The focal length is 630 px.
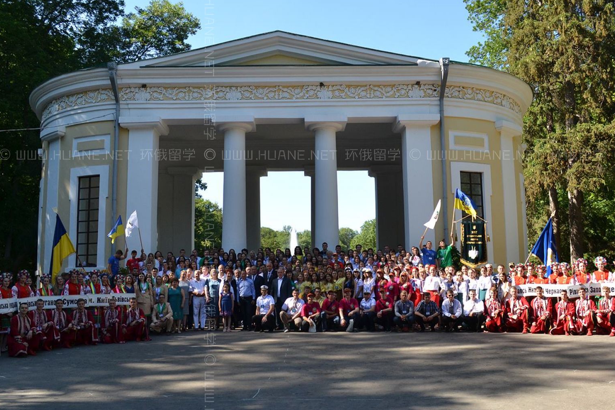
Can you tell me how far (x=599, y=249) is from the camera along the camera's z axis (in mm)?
36844

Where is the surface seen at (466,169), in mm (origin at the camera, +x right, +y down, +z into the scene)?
(5275, -1189, 20902)

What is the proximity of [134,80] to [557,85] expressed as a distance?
17.8m

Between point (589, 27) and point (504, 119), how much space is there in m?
7.40

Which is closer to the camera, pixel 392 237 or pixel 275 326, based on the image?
pixel 275 326

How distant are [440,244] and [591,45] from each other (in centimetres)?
1219

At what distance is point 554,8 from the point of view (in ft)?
85.6

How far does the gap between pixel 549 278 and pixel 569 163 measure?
1227cm

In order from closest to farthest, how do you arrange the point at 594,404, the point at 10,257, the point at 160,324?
the point at 594,404 < the point at 160,324 < the point at 10,257

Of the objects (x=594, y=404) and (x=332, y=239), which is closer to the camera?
(x=594, y=404)

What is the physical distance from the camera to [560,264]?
1475cm

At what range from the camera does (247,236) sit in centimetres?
2855

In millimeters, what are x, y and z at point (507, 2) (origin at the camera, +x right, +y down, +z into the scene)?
(9336, -9458, 29504)

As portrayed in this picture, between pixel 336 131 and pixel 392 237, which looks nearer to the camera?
pixel 336 131

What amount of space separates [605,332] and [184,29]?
31223 mm

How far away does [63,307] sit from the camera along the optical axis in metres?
12.8

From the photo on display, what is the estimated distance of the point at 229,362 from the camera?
10.0 metres

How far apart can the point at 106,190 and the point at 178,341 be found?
378 inches

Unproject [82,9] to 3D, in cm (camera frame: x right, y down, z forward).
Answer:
(-1248, -1085, 3473)

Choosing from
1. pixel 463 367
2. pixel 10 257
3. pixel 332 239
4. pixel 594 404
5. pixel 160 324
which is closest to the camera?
pixel 594 404

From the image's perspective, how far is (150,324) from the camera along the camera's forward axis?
1424 centimetres

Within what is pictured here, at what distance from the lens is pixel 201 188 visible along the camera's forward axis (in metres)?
39.1

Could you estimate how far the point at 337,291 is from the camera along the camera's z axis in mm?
15193
